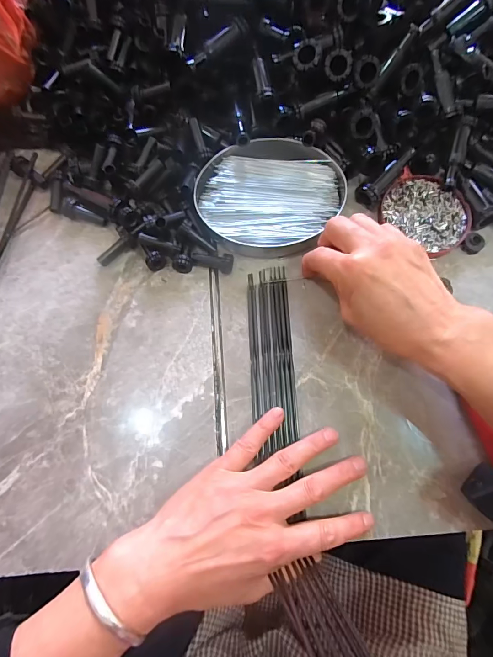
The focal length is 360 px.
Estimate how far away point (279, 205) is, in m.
0.327
